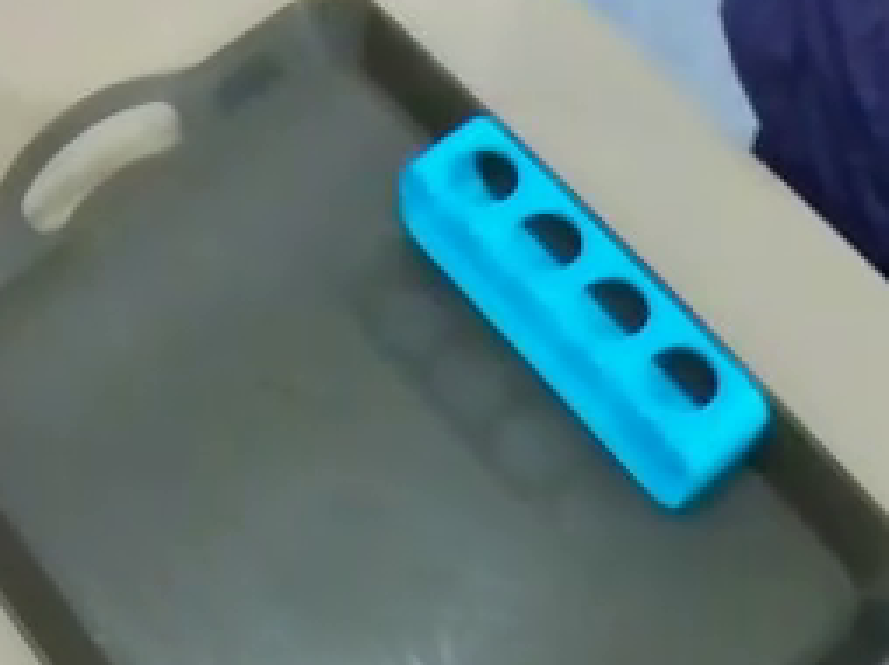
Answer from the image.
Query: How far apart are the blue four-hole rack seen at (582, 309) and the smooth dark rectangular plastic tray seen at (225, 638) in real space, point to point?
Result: about 18.9 centimetres
